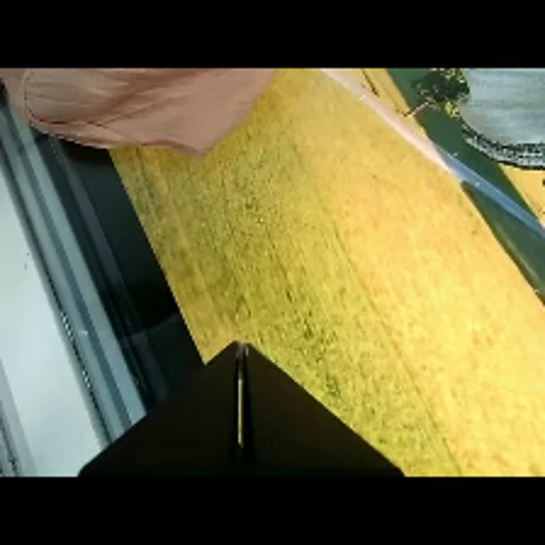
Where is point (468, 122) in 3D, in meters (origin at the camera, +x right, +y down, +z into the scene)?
(0.176, -0.136, 0.424)

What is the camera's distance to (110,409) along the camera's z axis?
459 mm

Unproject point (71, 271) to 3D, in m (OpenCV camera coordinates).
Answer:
(-0.151, -0.028, 0.510)

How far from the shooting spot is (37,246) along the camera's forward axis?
527mm

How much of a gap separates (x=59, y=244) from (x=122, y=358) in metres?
0.13

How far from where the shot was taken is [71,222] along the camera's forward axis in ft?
1.70

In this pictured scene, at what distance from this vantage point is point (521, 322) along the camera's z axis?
0.38 meters

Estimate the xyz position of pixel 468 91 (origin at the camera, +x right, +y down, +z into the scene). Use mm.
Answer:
(178, -162, 430)

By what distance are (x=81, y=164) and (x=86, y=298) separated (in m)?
0.13

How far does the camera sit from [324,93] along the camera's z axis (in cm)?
45.4

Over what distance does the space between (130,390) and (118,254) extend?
4.81 inches

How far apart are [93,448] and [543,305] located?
35.6 cm

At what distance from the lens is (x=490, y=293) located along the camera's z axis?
1.281 feet

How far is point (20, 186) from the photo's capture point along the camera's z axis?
55.3 cm

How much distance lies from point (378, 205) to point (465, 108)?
10.2 centimetres

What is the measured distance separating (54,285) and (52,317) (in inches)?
1.16

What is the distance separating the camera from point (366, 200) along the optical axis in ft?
1.39

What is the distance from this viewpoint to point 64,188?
1.742ft
